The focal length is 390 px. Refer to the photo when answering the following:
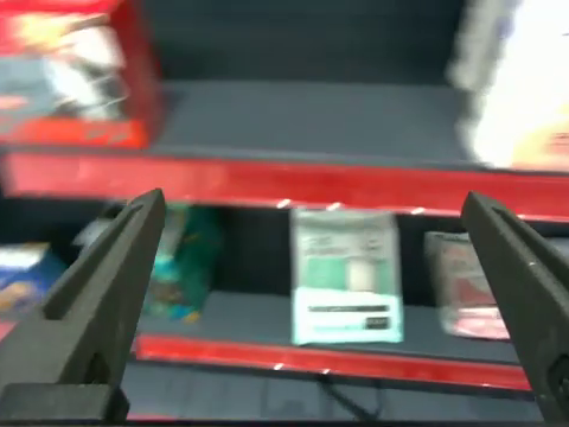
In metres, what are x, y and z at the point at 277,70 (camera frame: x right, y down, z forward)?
(-0.007, -0.165, 0.450)

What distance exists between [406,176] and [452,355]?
405mm

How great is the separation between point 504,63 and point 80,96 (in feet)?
1.082

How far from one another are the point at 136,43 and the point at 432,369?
0.599 meters

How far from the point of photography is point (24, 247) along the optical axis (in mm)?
586

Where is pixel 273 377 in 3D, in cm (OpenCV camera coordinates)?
(-2.5, 38.4, 89.5)

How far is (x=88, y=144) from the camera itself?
35.7cm

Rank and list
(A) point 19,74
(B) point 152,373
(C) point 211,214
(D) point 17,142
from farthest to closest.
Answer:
(B) point 152,373
(C) point 211,214
(D) point 17,142
(A) point 19,74

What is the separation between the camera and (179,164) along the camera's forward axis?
1.150 feet

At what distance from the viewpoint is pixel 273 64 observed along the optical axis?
45.9 centimetres

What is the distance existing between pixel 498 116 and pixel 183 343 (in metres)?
0.540

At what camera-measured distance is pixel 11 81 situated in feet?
1.049

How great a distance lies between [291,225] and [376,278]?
8.62 inches

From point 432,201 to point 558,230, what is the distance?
55.0 centimetres

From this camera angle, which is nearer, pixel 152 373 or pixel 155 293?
pixel 155 293

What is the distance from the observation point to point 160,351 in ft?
2.053

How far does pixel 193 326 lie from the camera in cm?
63.3

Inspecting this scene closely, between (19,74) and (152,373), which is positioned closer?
(19,74)

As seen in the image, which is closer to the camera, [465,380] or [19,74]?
[19,74]

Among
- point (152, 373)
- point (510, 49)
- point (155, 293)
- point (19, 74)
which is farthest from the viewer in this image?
point (152, 373)

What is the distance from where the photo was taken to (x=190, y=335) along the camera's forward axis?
2.044ft

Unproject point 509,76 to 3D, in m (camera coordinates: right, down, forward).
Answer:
(0.160, -0.097, 0.274)

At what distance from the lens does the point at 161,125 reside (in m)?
0.381
